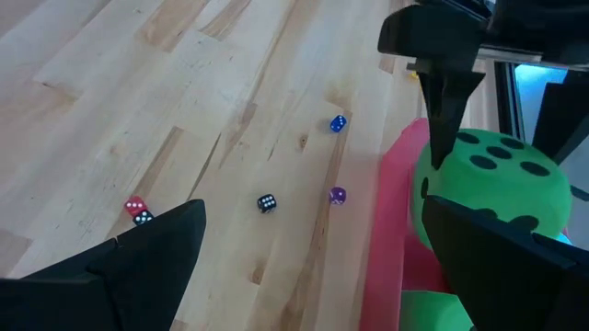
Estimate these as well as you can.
The gripper tips — how far from the black die at <267, 201>, in mm?
=> From the fingertips, the distance to the black die at <267, 201> comes to 171 millimetres.
sideways offset the purple die at <338, 192> vs gripper
[mm]
=> Seen from the wrist camera, the purple die at <338, 192> is offset from the fingertips by 35 millimetres to the right.
Moving forward 80 millimetres along where it's aimed, does the hand stay short of the purple die at <338, 192>? (Y/N)
=> Y.
Is the gap between the fingertips and the teal die at <495, 176> smaller than 100 millimetres? (Y/N)
=> N.
